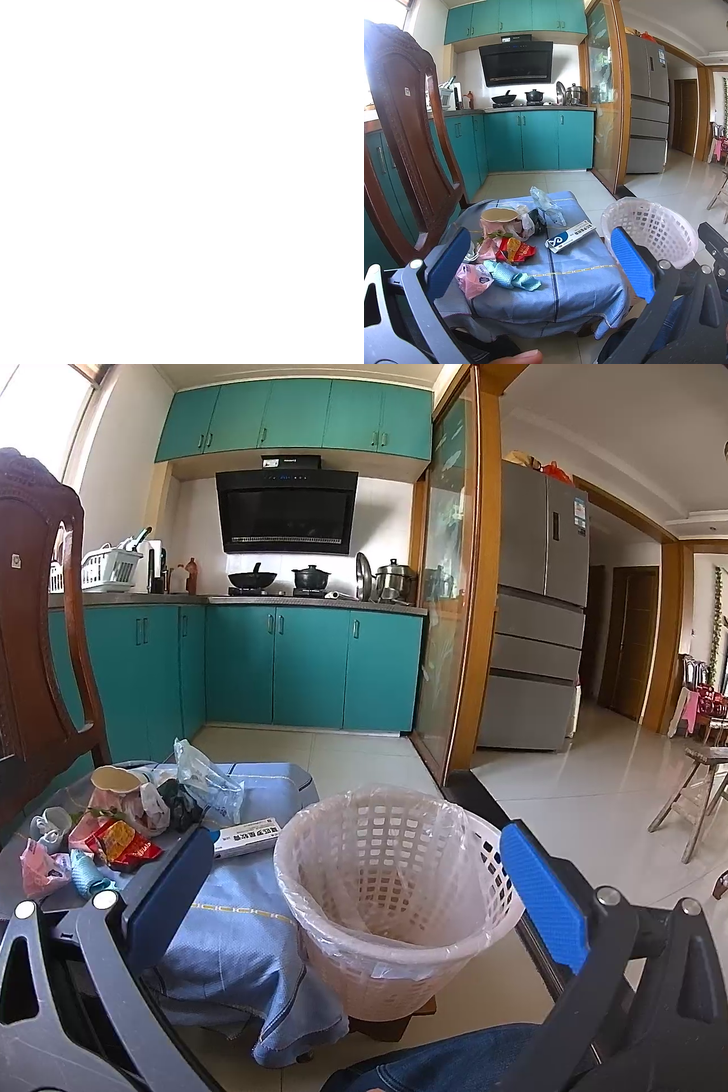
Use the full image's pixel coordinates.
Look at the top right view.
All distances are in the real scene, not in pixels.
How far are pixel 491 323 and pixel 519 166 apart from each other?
1.867 m

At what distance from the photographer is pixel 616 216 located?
47.2 cm

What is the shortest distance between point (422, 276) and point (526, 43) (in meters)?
2.275

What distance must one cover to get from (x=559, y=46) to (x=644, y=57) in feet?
4.063

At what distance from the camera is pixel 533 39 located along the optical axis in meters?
1.745

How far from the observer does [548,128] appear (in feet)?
6.267

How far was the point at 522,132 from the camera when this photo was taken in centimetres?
189.6

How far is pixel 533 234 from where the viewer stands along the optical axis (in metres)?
0.457

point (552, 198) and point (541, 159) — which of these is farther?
point (541, 159)

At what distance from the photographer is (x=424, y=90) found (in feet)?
1.185

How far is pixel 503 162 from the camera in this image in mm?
2004

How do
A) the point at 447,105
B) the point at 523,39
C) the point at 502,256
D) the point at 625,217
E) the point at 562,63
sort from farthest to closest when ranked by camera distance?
the point at 562,63, the point at 523,39, the point at 447,105, the point at 625,217, the point at 502,256

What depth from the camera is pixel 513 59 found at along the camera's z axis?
1.749m

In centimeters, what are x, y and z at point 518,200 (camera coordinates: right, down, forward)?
(-10.4, 7.0, 63.1)

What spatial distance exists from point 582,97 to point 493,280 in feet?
7.619

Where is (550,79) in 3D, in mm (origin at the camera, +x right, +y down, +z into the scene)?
(78, -1416, 2085)

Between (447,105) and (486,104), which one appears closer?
(447,105)

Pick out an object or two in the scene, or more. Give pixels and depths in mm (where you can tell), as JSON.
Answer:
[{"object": "teal wrapper", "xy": [513, 277], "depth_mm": 304}, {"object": "paper cup", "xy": [498, 218], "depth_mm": 409}, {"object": "clear plastic bag", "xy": [545, 203]}, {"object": "blue-white box", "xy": [570, 237], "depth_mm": 408}, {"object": "fridge", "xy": [647, 112], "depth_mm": 1745}, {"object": "red snack wrapper", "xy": [516, 248], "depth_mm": 377}]
